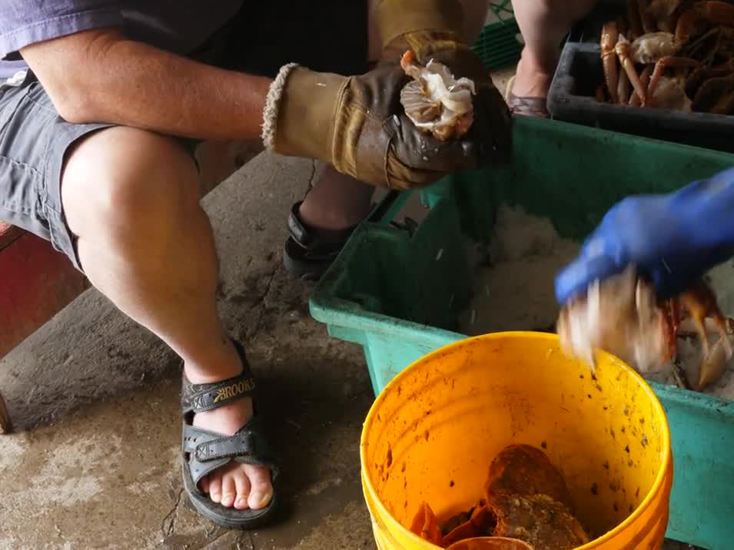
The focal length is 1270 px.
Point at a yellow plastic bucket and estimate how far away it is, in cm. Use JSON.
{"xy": [505, 412], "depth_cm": 134.1}
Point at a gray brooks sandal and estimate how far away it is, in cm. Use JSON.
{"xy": [222, 447], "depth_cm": 150.3}
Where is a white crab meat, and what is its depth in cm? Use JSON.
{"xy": [436, 98], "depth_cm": 130.4}
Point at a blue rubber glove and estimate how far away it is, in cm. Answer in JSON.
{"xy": [692, 228], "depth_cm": 107.4}
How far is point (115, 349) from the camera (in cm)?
174.0
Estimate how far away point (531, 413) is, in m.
1.342
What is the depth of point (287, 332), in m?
1.751
